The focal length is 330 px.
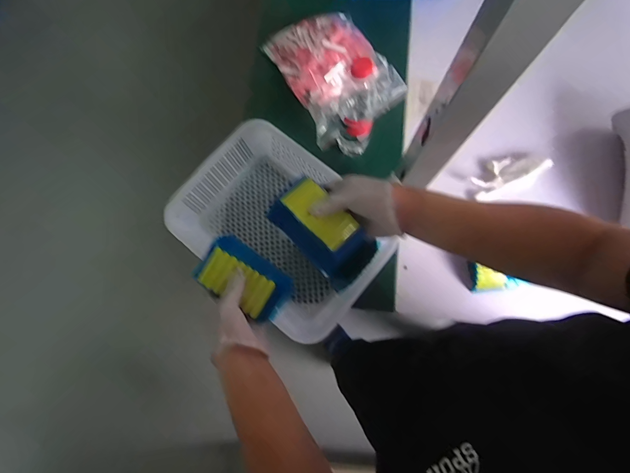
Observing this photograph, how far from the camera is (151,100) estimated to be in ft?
5.399

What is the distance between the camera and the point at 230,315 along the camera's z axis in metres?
0.381

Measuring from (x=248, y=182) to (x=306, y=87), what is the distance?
0.236 meters

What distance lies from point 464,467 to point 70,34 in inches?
116.48

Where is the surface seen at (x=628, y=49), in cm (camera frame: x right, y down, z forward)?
(115.8, -69.2, 122.0)

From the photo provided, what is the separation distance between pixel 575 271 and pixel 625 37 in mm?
1413

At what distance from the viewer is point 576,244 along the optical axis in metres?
0.330

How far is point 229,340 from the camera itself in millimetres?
361

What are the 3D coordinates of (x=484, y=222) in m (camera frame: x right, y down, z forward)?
(0.187, -0.016, 0.364)

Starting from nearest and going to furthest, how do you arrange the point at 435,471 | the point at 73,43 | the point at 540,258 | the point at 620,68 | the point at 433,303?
the point at 435,471 → the point at 540,258 → the point at 433,303 → the point at 620,68 → the point at 73,43

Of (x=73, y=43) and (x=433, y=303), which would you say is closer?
(x=433, y=303)

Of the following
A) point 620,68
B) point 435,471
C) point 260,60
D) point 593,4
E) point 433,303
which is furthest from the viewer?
point 620,68

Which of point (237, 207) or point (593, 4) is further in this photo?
point (593, 4)

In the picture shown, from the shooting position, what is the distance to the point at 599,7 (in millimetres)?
1124

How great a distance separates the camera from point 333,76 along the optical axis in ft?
2.224

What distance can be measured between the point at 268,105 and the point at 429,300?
1.906ft

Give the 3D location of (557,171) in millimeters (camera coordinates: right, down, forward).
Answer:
(488, -132, 666)

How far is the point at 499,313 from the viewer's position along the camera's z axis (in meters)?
0.599

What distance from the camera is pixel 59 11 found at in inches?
81.35

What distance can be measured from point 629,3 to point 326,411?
172.6 centimetres

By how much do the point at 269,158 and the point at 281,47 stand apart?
243 mm

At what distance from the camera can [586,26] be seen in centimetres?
121.3

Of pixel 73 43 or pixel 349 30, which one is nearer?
pixel 349 30
